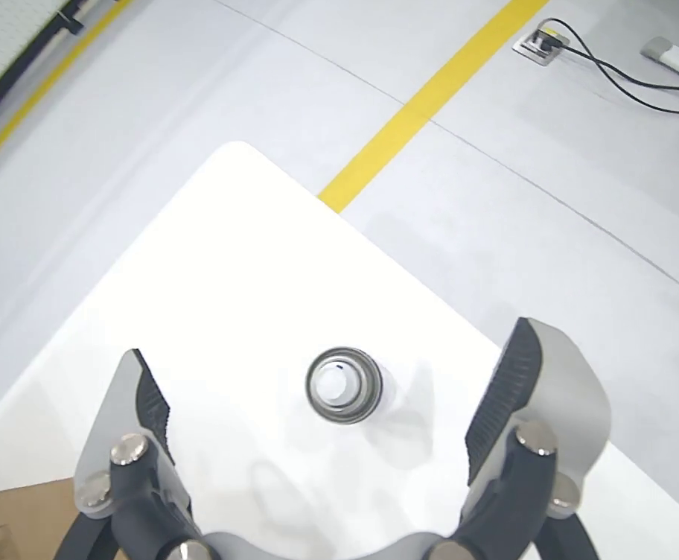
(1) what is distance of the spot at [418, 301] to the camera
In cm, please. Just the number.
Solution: 28.5
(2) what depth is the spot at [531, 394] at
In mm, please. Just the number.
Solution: 76
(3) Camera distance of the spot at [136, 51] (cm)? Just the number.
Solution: 151.1
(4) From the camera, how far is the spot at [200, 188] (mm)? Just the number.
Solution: 366
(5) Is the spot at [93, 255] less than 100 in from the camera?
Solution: Yes
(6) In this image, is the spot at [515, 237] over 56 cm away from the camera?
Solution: Yes
